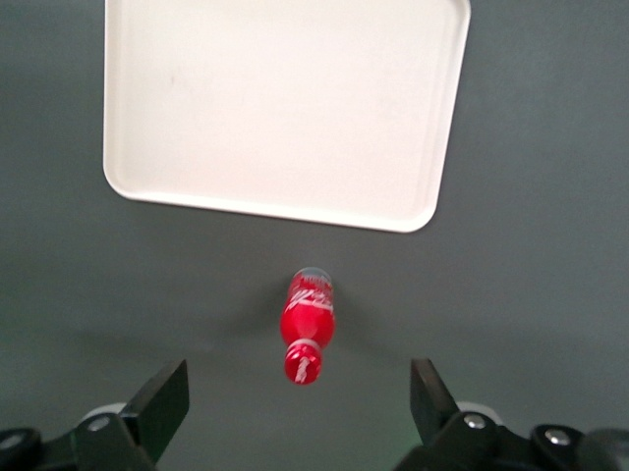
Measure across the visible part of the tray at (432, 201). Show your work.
Physical span: about 38.9 cm
Edges: (103, 116), (451, 116)
Span in pixels = 451 - 103 = 348 px
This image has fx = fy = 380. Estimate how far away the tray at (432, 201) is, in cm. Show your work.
Depth = focal length * physical span / span in pixels = 380 * 38.9 / 348 = 42.5 cm
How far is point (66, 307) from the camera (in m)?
0.464
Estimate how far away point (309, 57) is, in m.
0.412
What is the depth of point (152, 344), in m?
0.475
